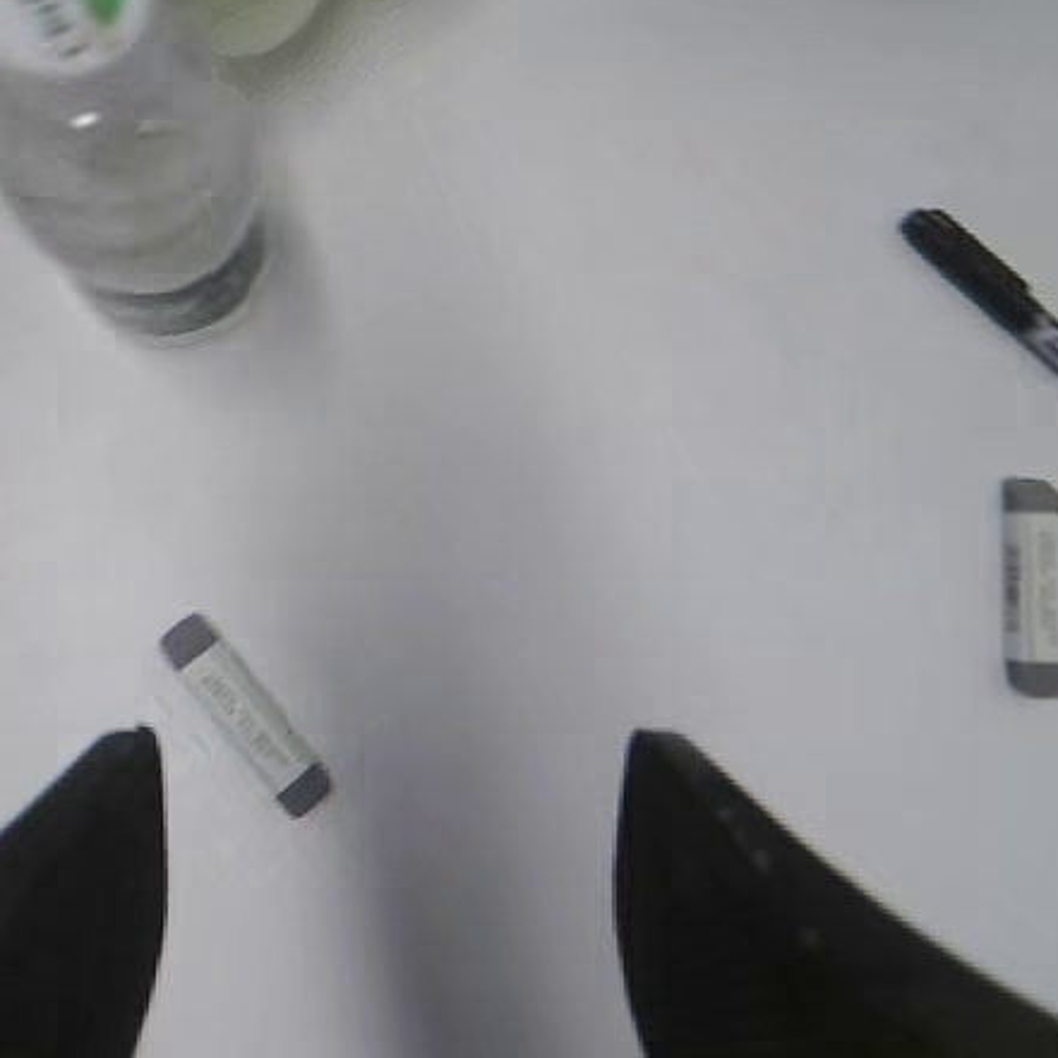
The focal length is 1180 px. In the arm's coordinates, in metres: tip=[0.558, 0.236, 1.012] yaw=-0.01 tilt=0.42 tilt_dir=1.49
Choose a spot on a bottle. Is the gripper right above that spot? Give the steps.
Bottle: at (123, 159)
Where the gripper would land: (348, 646)
Gap right in the picture ≈ -0.046 m
Gap up in the picture ≈ 0.102 m
Picture right, in the arm's axes = (cos(yaw), sin(yaw)) = (cos(-0.01), sin(-0.01)) = (1.000, -0.010)
Picture up, in the arm's axes = (-sin(yaw), cos(yaw)) = (0.010, 1.000)
Move = gap right · picture right + gap up · picture up = -0.046 · (1.000, -0.010) + 0.102 · (0.010, 1.000) = (-0.045, 0.102) m
Goal = tip + move = (0.558, 0.236) + (-0.045, 0.102) = (0.513, 0.338) m
Length of the move = √((-0.045)² + 0.102²) = 0.111 m
Lined up (within 0.02 m)? 0.111 ≥ 0.02, so no
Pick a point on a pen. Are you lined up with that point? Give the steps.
Pen: at (1023, 322)
Where the gripper would land: (348, 646)
Gap right in the picture ≈ 0.204 m
Gap up in the picture ≈ 0.101 m
Picture right, in the arm's axes = (cos(yaw), sin(yaw)) = (cos(-0.01), sin(-0.01)) = (1.000, -0.010)
Picture up, in the arm's axes = (-sin(yaw), cos(yaw)) = (0.010, 1.000)
Move = gap right · picture right + gap up · picture up = 0.204 · (1.000, -0.010) + 0.101 · (0.010, 1.000) = (0.205, 0.099) m
Goal = tip + move = (0.558, 0.236) + (0.205, 0.099) = (0.763, 0.335) m
Length of the move = √(0.205² + 0.099²) = 0.228 m
Lined up (within 0.02 m)? 0.228 ≥ 0.02, so no
